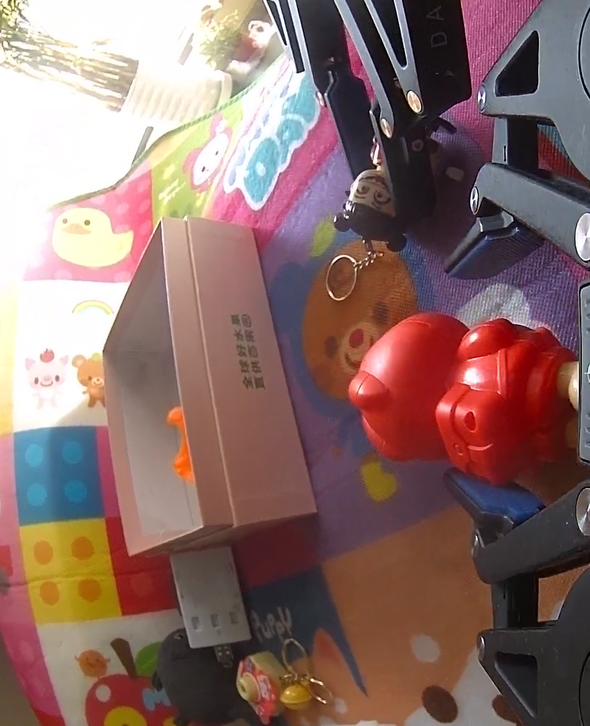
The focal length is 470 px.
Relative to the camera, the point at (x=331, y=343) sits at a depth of 0.250 m.
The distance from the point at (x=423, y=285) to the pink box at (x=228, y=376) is 0.119 m.
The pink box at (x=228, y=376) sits 0.259 m from the camera.
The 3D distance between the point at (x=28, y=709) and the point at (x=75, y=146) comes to 2.240 m.
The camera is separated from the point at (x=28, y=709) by 0.784 m.
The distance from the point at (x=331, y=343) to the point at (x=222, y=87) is 1.765 m.
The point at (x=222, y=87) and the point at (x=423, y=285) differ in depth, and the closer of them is the point at (x=423, y=285).
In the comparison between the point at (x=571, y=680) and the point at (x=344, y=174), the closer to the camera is the point at (x=571, y=680).
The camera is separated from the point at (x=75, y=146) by 1.910 m.
